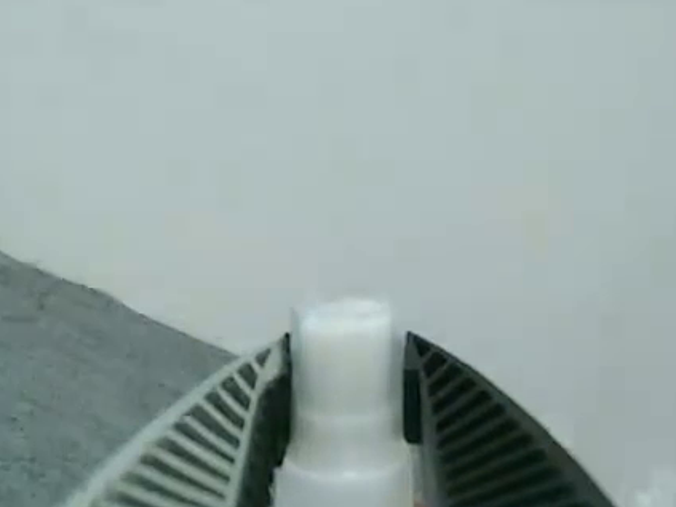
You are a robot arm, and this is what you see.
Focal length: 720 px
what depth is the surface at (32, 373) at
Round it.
~17 in.
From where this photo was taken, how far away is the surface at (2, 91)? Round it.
~19 in.
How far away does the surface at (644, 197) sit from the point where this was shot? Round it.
~19 in.
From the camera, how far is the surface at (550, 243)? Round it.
~20 in.
